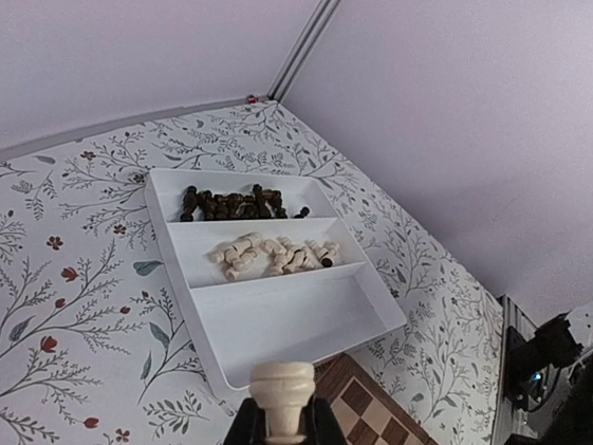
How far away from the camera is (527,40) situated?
542mm

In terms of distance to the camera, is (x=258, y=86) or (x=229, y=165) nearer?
(x=229, y=165)

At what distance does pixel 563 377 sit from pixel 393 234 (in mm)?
583

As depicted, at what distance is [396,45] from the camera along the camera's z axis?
0.679 meters

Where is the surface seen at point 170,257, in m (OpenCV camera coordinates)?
(-0.123, 0.034, 0.336)

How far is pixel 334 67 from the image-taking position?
765 mm

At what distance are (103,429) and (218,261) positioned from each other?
0.713ft

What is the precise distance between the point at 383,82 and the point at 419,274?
1.343ft

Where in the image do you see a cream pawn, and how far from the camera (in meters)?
(282, 399), 0.076 meters

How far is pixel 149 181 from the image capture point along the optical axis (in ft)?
1.247

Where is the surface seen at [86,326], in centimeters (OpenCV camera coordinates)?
(-18.2, 9.0, 26.8)

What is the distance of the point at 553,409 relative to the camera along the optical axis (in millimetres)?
540

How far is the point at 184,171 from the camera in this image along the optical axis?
41.7 cm

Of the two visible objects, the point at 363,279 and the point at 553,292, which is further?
the point at 553,292

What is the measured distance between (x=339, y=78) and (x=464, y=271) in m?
0.502

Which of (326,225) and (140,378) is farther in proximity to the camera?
(326,225)

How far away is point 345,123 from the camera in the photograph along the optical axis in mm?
800

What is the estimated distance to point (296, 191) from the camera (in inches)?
22.12
